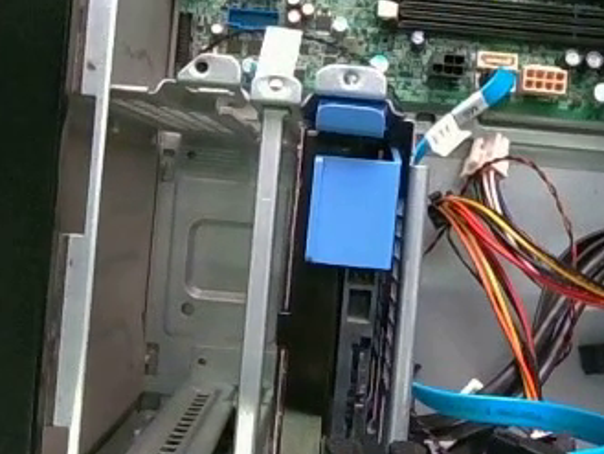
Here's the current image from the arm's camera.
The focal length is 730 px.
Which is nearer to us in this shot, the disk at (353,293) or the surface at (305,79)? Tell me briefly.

Should be the disk at (353,293).

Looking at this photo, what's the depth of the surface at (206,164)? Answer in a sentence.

I'd say 13.0 inches.

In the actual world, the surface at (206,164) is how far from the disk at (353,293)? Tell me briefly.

Around 6.4 inches, point to point.

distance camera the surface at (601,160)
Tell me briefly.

12.5 inches from the camera.

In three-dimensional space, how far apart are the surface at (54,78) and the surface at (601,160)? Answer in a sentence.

It's about 9.7 inches.

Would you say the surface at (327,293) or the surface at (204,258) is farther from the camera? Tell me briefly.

Looks like the surface at (204,258).

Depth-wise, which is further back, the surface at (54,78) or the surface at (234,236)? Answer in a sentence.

It would be the surface at (234,236).

